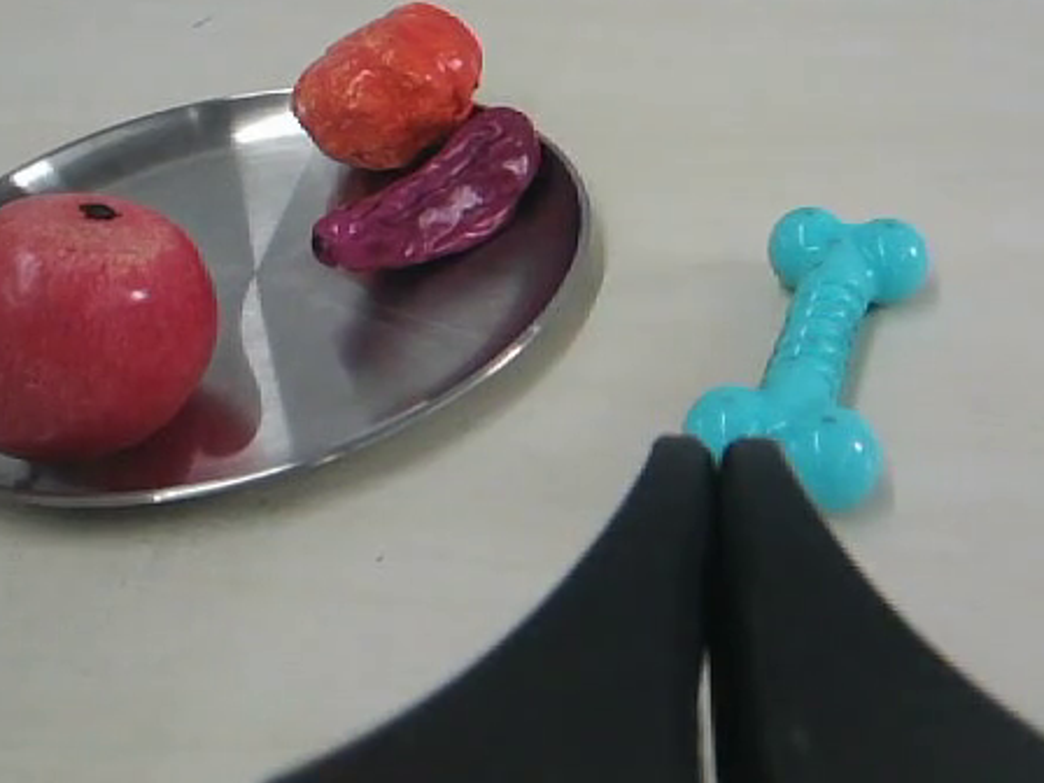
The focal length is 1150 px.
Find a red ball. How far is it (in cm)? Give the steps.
Pixel: (82, 315)
Endpoints: (82, 194), (82, 457)
Size in the image = 457 - 194 = 263 px
Physical size ≈ 8.2 cm
Depth = focal length × physical size / size in the image = 1150 × 8.2 / 263 = 35.9 cm
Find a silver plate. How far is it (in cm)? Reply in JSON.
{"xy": [332, 360], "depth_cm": 40.7}
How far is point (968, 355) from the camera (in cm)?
40.6
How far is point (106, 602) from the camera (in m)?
0.329
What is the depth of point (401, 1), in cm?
67.6
